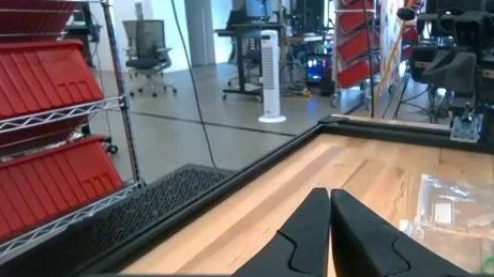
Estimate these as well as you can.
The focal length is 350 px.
You point straight at the white label at (442,208) after moving 189mm to the right and 191mm down.
The white label at (442,208) lies ahead of the gripper tips, along the gripper axis, by 330mm.
